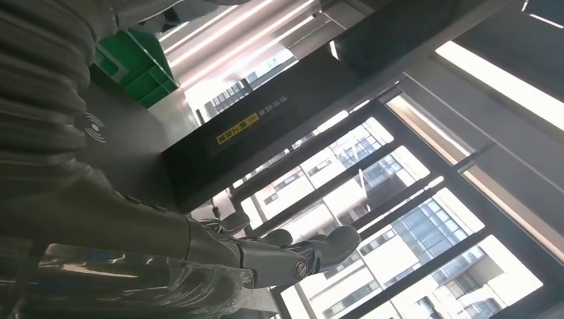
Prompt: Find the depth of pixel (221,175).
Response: 0.486 metres

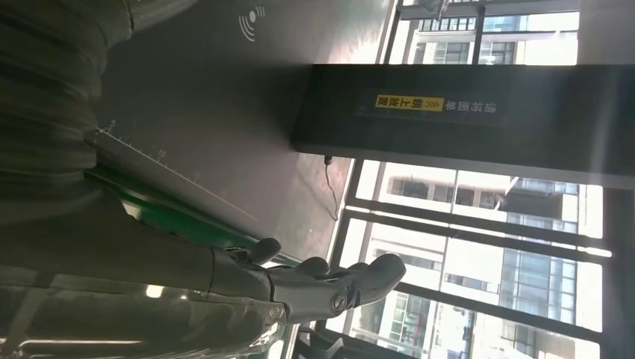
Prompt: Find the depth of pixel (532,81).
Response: 0.374 metres

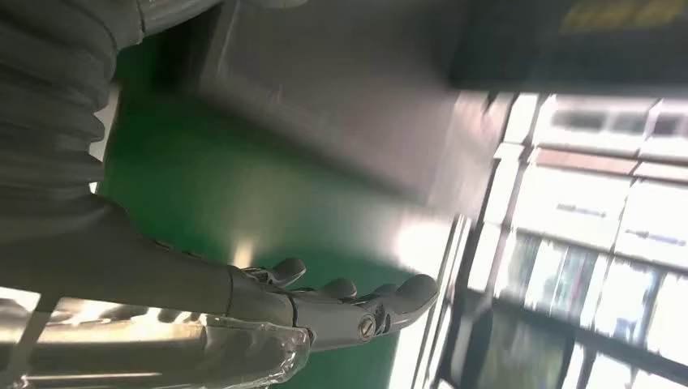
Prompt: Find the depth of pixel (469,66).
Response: 0.367 metres

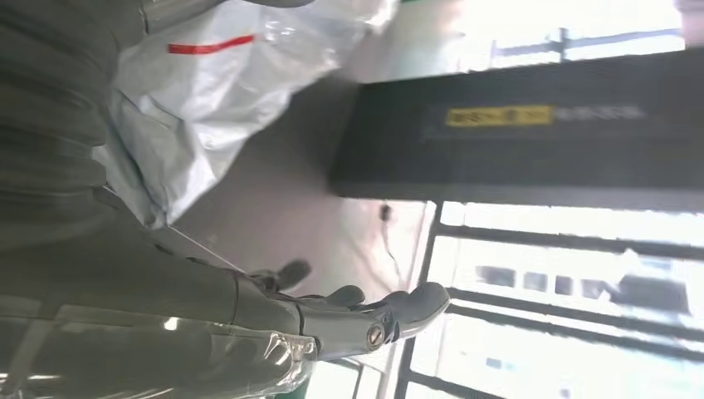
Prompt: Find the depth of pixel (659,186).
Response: 0.235 metres

